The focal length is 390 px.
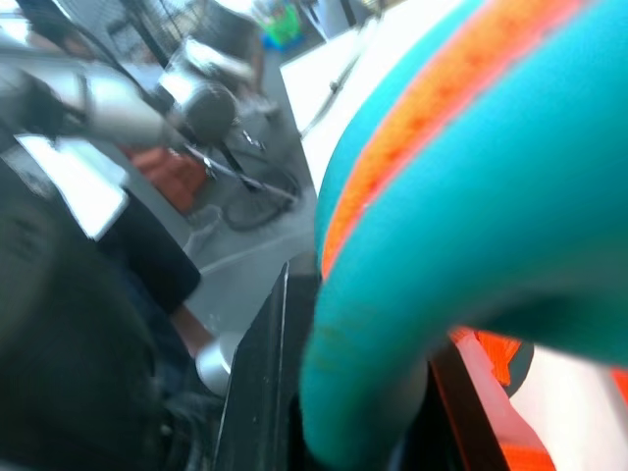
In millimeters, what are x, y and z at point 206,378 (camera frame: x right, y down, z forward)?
(-120, 168, 451)

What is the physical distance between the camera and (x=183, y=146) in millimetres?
359

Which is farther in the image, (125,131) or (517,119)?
(125,131)

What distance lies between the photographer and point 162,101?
1.109 ft

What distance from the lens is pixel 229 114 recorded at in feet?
1.151

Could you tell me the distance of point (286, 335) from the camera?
6.4 centimetres

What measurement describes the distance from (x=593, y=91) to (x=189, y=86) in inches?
13.50

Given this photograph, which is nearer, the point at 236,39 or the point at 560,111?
the point at 560,111

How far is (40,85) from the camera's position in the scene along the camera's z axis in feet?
0.952

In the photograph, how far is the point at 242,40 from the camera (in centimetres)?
33.7

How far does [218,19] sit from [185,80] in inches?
2.31

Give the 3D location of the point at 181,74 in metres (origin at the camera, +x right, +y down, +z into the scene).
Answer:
(-0.111, -0.140, 0.334)

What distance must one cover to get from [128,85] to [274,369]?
0.344 m

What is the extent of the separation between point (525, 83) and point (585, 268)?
0.021 meters

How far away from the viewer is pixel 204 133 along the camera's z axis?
35.1cm

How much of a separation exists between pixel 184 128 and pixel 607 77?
1.140ft

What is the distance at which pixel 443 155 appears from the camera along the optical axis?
4.1cm

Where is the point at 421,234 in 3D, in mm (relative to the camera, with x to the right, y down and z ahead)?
(12, 0, 42)

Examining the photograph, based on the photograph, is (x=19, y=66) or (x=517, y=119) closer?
(x=517, y=119)

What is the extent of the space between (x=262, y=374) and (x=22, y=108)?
32.3 centimetres

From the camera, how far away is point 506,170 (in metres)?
0.038
